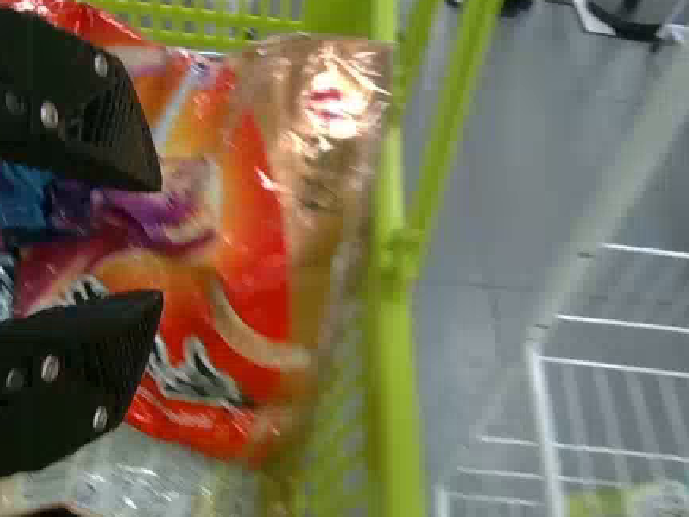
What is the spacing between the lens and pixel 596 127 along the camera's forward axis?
168.7 cm

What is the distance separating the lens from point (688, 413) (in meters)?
1.162

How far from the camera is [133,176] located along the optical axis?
0.159 meters

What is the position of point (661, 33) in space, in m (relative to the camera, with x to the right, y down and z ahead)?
(1.070, -0.761, 2.018)

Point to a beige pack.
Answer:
[163,495]

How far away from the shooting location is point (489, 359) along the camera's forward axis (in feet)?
3.938

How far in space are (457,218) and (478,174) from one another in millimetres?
164

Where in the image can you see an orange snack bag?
[218,258]

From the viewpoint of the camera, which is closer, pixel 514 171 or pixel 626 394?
pixel 626 394

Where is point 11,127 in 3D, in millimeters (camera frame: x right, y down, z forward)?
(-63, -25, 119)

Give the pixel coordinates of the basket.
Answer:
(400, 337)

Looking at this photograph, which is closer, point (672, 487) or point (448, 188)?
point (672, 487)

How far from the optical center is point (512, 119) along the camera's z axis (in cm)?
165.0

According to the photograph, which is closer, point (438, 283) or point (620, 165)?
point (620, 165)

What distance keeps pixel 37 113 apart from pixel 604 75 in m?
2.011

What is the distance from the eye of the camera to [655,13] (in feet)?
6.874

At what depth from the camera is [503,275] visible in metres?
1.322

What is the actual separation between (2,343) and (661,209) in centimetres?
165.6

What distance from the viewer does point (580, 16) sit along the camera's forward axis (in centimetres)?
204.0

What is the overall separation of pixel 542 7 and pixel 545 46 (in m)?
0.254
